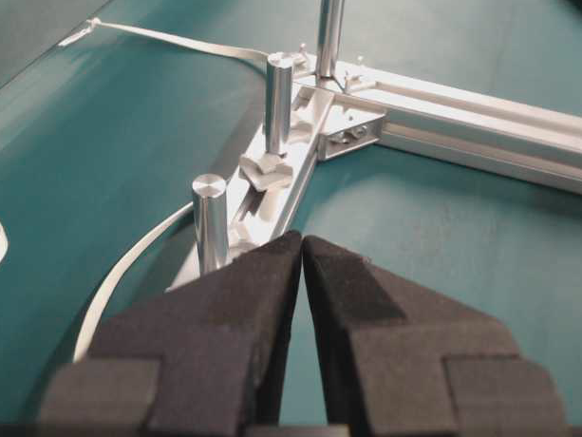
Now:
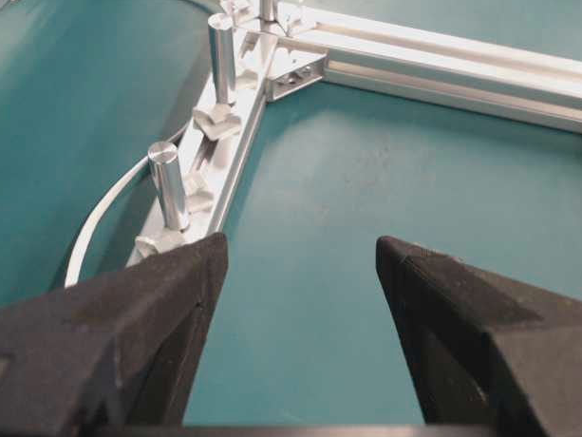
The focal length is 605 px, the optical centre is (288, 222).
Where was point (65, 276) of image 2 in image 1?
[77, 336]
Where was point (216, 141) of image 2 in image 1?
[264, 192]
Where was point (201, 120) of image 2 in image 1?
[249, 168]
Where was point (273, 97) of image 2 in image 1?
[325, 156]
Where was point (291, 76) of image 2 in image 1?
[345, 135]
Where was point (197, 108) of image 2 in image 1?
[244, 156]
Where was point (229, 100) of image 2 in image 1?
[280, 150]
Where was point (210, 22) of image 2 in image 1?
[269, 59]
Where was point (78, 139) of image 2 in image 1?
[110, 186]
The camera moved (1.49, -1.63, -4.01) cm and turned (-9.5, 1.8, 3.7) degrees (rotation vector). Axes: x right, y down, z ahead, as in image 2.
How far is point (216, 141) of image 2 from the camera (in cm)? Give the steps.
Match in image 1: (264, 192)
Lens distortion: small
With the camera's turn undone = (264, 192) rotated by (9.5, -1.8, -3.7) degrees = (239, 92)
Disparity in y = 92 - 141 = -49 px
Pixels from centre = 92 - 222 = -130 px
Depth = (focal length · move down - pixels from centre · move ahead) / disparity = (605 · (-1.63) - (-130) · (-4.01)) / (-49) = (-986.15 - 521.3) / (-49) = -1507.45 / (-49) = 30.8 cm
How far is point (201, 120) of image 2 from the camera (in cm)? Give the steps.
Match in image 1: (249, 168)
Lens distortion: small
With the camera's turn undone = (249, 168) rotated by (9.5, -1.8, -3.7) degrees = (222, 68)
Disparity in y = 68 - 120 = -52 px
Pixels from centre = 68 - 222 = -154 px
Depth = (focal length · move down - pixels from centre · move ahead) / disparity = (605 · (-1.63) - (-154) · (-4.01)) / (-52) = (-986.15 - 617.54) / (-52) = -1603.69 / (-52) = 30.8 cm
